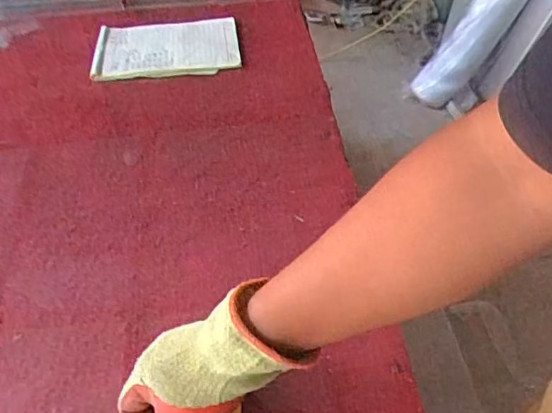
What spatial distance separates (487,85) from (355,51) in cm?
76.8

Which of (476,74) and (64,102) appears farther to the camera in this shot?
(476,74)

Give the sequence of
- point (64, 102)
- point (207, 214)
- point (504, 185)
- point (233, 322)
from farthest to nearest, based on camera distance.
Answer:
point (64, 102), point (207, 214), point (233, 322), point (504, 185)

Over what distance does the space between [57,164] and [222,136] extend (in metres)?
0.250

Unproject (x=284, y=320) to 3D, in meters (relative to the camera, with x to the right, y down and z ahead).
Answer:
(0.007, 0.086, 0.410)

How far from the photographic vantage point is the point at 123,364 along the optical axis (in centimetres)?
57.2

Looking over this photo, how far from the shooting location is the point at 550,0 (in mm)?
1925

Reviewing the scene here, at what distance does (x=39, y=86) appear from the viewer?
3.292ft

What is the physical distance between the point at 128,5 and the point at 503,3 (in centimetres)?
158.0

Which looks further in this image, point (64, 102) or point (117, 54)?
point (117, 54)

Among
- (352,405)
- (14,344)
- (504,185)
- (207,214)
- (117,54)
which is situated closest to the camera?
(504,185)

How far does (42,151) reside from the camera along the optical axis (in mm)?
835

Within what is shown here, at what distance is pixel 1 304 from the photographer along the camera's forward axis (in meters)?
0.630

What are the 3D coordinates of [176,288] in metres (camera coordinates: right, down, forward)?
(-0.117, 0.097, 0.637)

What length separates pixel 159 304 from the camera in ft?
2.041

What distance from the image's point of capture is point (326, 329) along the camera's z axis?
406 mm

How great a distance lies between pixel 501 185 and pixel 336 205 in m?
0.401

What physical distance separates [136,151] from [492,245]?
59.8 cm

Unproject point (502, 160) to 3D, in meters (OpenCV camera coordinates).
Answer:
(0.137, -0.028, 0.328)

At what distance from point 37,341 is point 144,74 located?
566 millimetres

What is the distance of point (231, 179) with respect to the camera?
0.772 m

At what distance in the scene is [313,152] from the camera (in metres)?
0.805

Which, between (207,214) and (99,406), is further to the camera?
(207,214)
